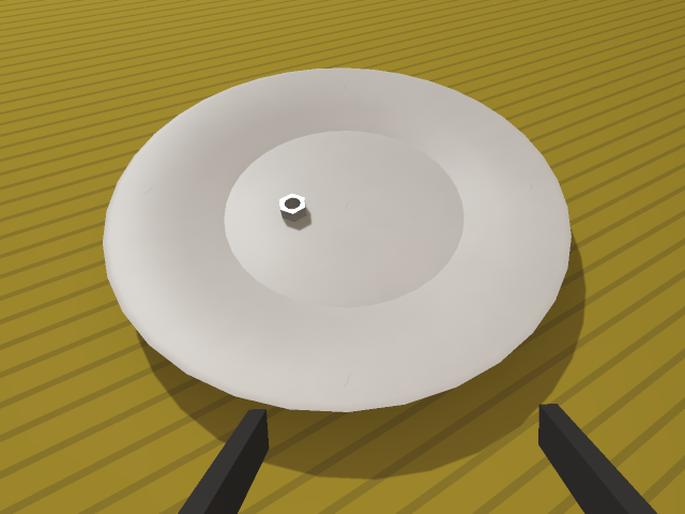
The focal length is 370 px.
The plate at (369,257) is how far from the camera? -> 7.3 inches
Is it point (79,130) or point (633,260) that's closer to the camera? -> Point (633,260)
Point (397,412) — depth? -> 5.7 inches
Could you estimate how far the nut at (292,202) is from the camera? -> 8.0 inches
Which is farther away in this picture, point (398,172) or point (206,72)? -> Point (206,72)
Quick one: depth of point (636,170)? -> 8.8 inches
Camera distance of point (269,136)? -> 9.4 inches
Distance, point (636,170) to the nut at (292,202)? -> 8.6 inches
